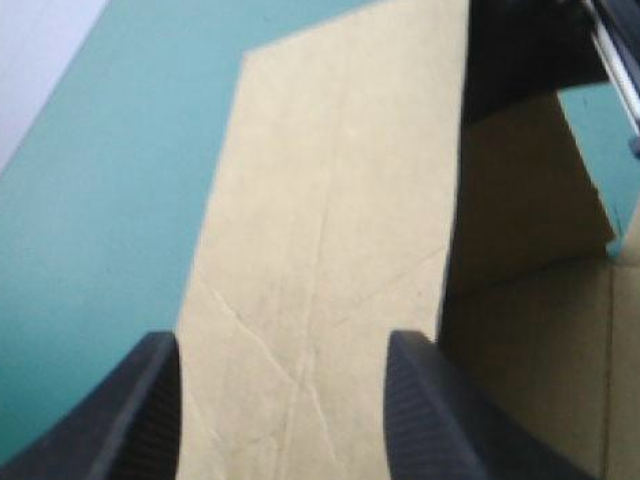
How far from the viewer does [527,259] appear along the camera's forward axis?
1.126 ft

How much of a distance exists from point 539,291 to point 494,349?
1.45 inches

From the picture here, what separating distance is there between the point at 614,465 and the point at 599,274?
88 millimetres

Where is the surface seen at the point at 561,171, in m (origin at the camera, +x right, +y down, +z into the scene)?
(0.098, -0.028, 0.281)

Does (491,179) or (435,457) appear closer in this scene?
(435,457)

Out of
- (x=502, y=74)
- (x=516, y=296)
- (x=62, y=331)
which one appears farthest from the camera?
(x=62, y=331)

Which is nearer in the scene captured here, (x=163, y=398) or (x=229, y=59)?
(x=163, y=398)

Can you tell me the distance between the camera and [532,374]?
1.104ft

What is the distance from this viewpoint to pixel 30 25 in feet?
8.00

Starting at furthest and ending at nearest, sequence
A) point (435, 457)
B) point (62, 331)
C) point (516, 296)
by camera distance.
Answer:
point (62, 331) > point (516, 296) > point (435, 457)

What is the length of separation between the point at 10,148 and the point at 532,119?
2.20 meters

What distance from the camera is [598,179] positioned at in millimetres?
368

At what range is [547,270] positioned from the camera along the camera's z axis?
353 mm

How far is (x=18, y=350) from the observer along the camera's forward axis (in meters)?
0.52

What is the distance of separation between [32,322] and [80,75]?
248 mm

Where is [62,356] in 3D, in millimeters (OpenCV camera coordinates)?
(-192, 86, 501)

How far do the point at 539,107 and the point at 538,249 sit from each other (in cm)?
10.6

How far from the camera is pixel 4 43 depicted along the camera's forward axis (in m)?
2.47

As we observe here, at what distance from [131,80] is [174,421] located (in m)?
0.54

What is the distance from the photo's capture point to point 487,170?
276mm

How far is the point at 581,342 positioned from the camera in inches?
13.06

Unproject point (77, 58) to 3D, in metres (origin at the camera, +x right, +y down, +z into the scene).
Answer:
(-0.240, -0.180, 0.652)

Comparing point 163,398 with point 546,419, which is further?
point 546,419
